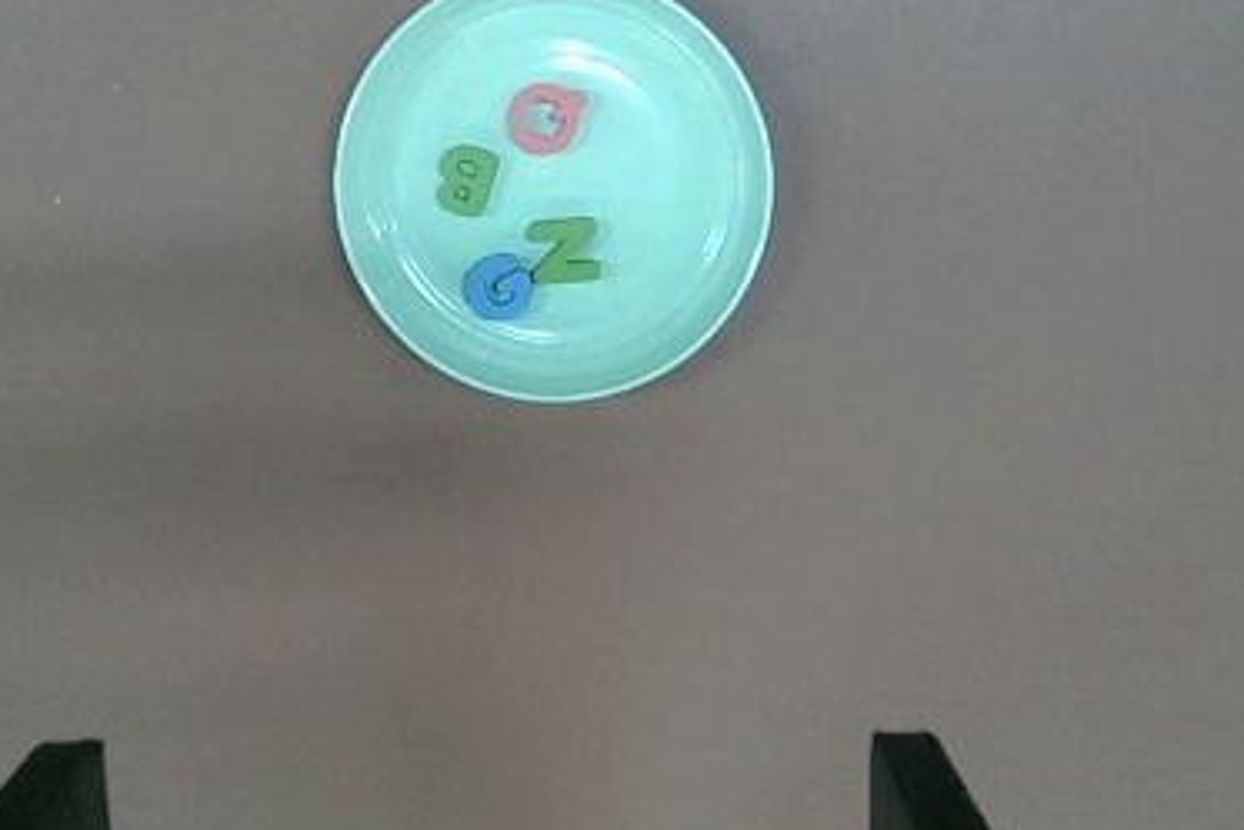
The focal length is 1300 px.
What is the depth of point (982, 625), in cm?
64.1
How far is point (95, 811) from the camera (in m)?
0.144
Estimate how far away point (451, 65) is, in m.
0.595
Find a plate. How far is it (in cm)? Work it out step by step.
Location: (555, 165)
Opposite edges: (400, 30), (709, 338)
Size in the image = sqrt((709 - 400)^2 + (338 - 30)^2) = 436 px
Real size ≈ 19.8 cm
Depth = focal length * real size / size in the image = 1300 * 19.8 / 436 = 59.0 cm
